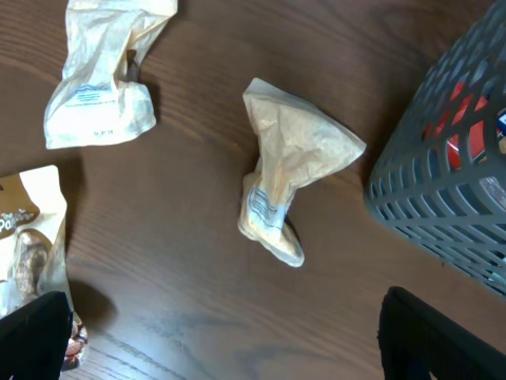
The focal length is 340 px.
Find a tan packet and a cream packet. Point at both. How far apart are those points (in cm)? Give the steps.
Tan packet: pixel (5, 214), depth: about 38.1 cm
Cream packet: pixel (310, 147), depth: about 38.4 cm
Difference across the image: about 34.9 cm
Depth difference = 38.4 - 38.1 = 0.3 cm
Straight-line distance = sqrt(difference across the image^2 + depth difference^2) = sqrt(34.9^2 + 0.3^2) = 34.9 cm
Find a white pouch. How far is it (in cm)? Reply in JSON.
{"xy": [99, 114], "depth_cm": 37.2}
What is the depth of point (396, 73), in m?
0.441
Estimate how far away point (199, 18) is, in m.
0.449
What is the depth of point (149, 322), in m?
0.381
